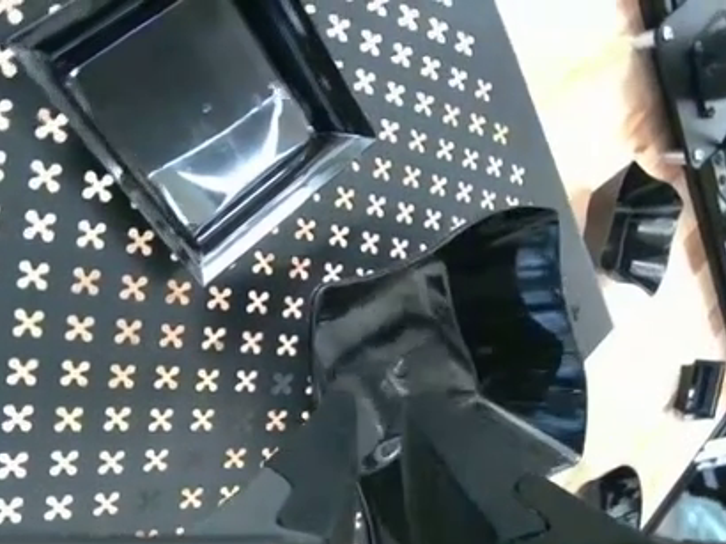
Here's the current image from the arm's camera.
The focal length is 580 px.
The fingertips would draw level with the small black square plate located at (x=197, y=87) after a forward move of 4.7 cm.
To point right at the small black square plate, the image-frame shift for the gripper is up.
